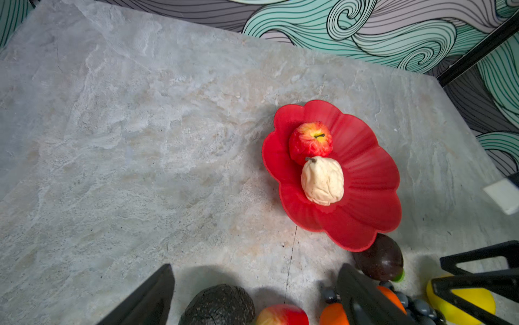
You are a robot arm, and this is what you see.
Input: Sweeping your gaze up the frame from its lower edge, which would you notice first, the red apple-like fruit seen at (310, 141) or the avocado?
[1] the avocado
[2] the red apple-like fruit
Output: 1
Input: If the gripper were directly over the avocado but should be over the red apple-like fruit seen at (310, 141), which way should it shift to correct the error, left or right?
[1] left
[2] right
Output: 2
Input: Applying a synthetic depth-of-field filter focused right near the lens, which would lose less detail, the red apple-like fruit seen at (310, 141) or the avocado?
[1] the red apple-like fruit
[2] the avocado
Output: 2
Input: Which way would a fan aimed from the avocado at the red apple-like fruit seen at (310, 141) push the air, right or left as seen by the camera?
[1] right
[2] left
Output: 1
